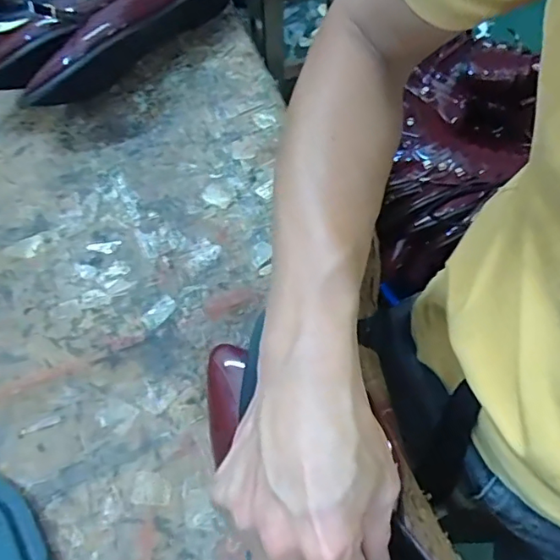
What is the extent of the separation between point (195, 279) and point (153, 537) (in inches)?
7.39

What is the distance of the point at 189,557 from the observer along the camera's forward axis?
14.56 inches

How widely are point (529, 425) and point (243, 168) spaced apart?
31.1 centimetres

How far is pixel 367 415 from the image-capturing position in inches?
11.23

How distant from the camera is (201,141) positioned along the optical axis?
19.84 inches

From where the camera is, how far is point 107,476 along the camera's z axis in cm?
39.5

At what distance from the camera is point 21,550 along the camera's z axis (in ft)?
1.22

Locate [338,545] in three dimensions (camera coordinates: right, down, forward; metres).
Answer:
(0.028, 0.125, 0.255)

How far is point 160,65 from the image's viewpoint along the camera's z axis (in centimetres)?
55.6

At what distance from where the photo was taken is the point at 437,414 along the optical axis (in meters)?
0.49

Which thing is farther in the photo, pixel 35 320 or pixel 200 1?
pixel 200 1

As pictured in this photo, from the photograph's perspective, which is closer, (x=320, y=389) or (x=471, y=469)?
(x=320, y=389)

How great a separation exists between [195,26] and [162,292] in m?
0.31

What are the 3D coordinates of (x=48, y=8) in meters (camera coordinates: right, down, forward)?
(-0.204, -0.239, 0.468)

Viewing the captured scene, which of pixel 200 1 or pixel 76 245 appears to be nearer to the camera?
pixel 76 245

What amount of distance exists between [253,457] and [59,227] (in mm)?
294

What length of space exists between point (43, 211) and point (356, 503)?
374mm

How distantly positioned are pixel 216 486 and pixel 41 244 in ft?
0.92

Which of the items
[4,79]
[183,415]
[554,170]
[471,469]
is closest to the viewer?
[554,170]

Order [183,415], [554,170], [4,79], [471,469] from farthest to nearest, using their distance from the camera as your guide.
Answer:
[4,79] > [471,469] > [183,415] > [554,170]

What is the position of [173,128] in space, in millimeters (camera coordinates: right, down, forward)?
(-103, -147, 514)

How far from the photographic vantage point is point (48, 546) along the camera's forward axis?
0.38 meters

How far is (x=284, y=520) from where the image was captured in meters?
0.27
